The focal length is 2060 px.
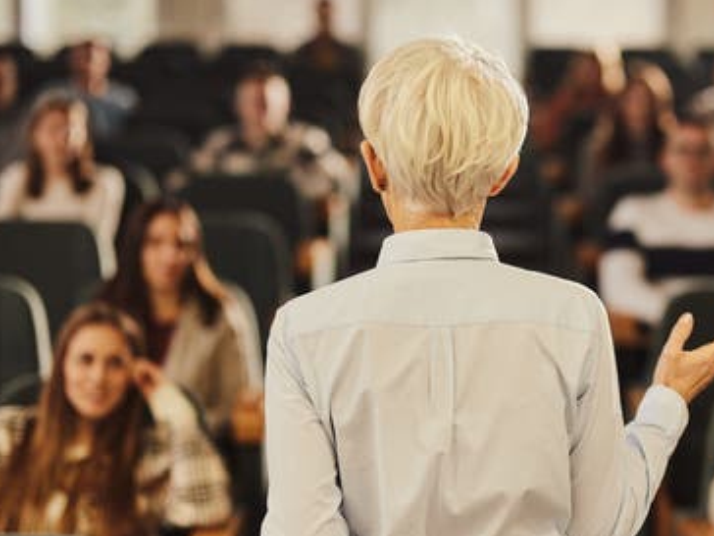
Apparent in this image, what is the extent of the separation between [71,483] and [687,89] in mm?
8411

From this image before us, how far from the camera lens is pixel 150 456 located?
3979 mm

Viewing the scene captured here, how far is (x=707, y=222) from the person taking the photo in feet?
19.8

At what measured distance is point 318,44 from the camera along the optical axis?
495 inches

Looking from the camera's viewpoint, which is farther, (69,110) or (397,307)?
(69,110)

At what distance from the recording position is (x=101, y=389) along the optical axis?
3.94m

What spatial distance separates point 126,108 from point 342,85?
175 centimetres

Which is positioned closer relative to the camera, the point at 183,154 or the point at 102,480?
the point at 102,480

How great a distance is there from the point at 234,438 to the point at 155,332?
0.41m

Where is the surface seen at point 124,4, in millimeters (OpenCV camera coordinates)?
(-1653, -1870, 14734)

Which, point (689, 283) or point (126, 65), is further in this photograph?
point (126, 65)

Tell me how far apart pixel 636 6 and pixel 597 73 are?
4.54 metres

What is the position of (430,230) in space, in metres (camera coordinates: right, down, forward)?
(0.07, -0.04, 1.97)

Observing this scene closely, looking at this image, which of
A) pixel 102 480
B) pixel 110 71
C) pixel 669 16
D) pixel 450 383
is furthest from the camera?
pixel 669 16

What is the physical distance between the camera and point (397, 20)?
47.8 feet

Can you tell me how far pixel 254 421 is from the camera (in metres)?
4.74

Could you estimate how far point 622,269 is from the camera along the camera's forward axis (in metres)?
5.98

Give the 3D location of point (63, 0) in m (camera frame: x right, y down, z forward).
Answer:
(-2.10, -1.91, 14.83)

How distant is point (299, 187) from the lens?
293 inches

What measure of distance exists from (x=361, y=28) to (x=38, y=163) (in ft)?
25.5

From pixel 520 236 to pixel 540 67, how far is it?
13.6ft

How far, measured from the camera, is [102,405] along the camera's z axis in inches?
155

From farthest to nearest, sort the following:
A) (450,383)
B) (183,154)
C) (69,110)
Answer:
(183,154) → (69,110) → (450,383)
